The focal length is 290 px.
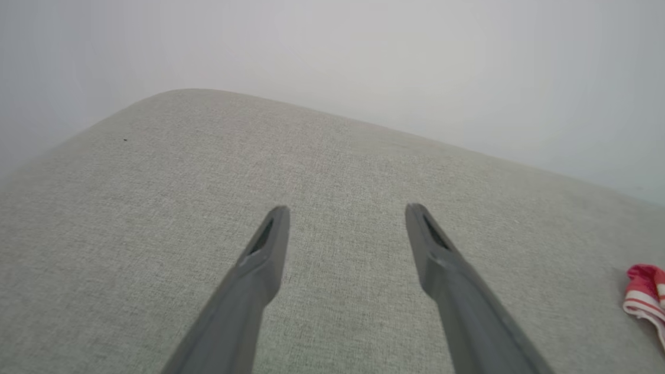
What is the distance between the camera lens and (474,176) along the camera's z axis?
0.299 metres

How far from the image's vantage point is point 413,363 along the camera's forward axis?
15.9cm

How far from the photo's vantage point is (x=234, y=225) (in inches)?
8.48

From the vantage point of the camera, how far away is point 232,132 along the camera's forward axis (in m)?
0.321

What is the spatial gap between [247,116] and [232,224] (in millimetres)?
184

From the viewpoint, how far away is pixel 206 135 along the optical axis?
0.312 meters

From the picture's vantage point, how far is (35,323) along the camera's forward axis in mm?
151

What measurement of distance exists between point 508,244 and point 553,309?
54mm

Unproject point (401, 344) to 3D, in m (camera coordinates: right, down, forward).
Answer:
(0.039, 0.088, 0.165)

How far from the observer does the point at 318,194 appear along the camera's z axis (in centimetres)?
25.1

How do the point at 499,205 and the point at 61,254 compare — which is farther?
the point at 499,205

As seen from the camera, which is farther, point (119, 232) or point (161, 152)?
point (161, 152)

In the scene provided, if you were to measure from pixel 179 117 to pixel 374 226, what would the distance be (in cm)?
26.2

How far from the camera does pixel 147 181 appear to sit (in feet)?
0.798

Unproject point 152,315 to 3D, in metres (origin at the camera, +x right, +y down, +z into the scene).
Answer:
(-0.097, 0.069, 0.162)

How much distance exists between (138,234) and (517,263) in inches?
10.68

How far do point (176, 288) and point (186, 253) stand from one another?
0.082 ft

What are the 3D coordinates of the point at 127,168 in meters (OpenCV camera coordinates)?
(-0.176, -0.017, 0.255)

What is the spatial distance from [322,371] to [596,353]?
0.555 ft

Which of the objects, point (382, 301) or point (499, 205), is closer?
point (382, 301)

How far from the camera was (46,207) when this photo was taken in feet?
0.688
